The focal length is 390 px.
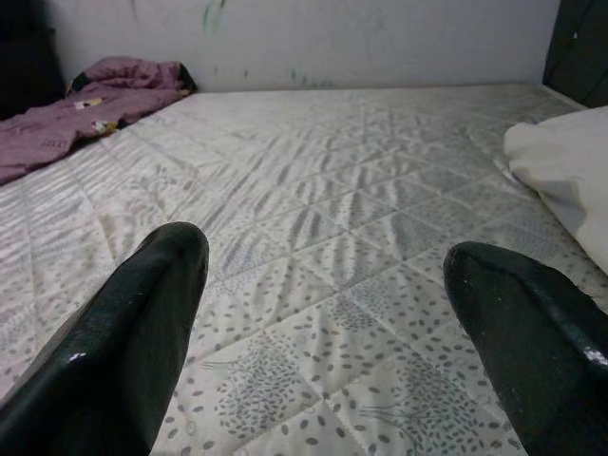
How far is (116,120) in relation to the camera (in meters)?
1.13

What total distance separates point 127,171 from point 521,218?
752 millimetres

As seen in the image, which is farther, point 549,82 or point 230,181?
point 549,82

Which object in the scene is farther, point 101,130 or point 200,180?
point 101,130

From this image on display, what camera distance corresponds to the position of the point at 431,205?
1.988 ft

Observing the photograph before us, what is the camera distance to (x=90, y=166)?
863 mm

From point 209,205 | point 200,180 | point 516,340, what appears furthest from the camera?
point 200,180

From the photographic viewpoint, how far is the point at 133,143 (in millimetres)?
991

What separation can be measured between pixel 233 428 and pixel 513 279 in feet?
0.95

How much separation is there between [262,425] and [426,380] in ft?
0.47

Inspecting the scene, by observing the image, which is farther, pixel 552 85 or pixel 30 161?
pixel 552 85

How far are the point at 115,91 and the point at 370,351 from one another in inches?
57.90

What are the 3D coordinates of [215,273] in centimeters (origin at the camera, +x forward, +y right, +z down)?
(48.4, -11.5, 5.8)

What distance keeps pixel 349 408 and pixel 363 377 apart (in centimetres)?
3.3

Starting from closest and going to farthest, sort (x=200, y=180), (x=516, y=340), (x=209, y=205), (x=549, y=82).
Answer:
(x=516, y=340) < (x=209, y=205) < (x=200, y=180) < (x=549, y=82)

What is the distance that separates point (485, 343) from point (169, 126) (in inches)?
45.83

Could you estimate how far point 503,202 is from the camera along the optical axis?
0.60 meters

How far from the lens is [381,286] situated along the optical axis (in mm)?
444

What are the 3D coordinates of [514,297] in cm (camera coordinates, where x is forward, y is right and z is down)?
(7.3, 4.0, 1.3)

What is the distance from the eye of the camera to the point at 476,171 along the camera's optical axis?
715 mm

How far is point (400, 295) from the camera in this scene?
427 mm

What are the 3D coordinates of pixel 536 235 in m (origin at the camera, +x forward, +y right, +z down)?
(0.522, 0.314, 0.011)

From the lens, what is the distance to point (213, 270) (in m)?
0.49
